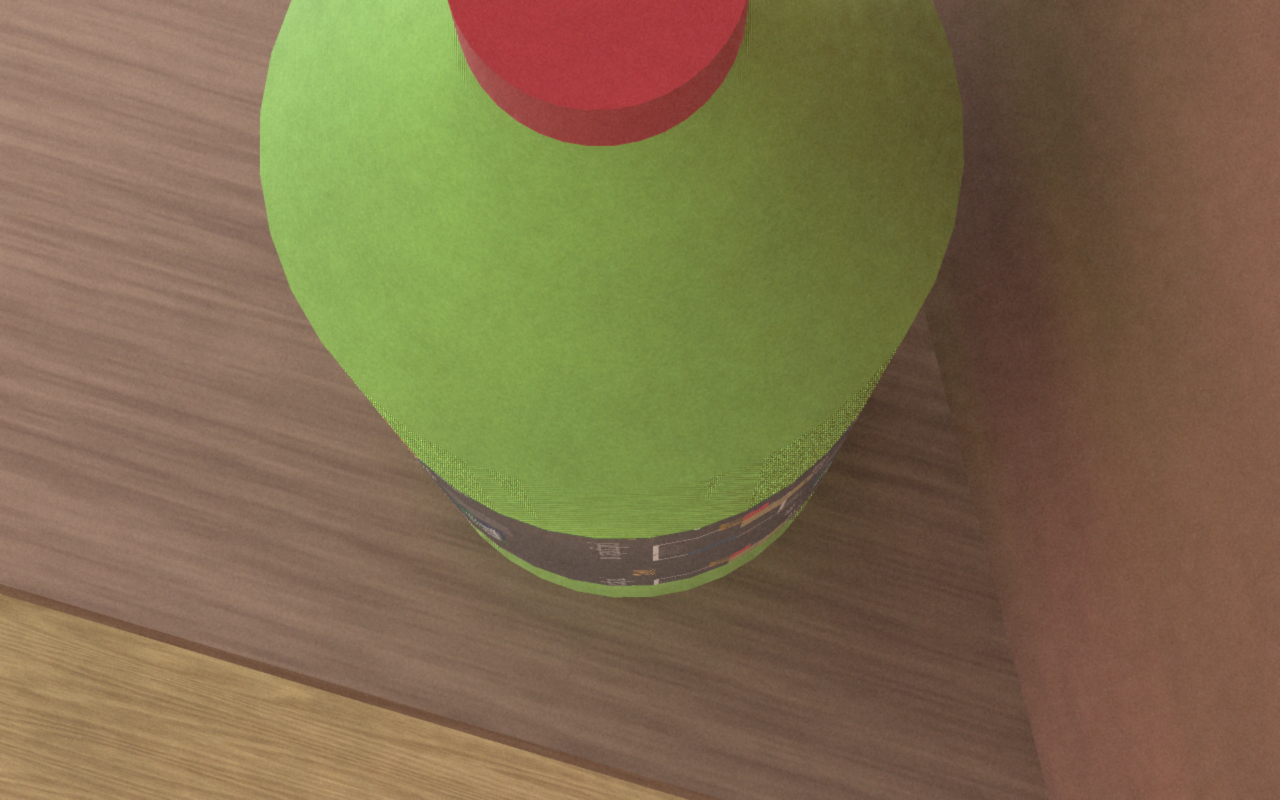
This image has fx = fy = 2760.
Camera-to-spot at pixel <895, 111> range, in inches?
12.8 inches.
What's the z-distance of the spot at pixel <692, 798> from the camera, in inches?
22.2 inches.
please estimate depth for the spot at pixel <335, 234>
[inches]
12.9 inches.
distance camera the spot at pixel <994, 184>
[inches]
17.8 inches.
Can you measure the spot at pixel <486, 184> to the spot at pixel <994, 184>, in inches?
6.8 inches.
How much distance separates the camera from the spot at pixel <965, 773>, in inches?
22.2 inches.
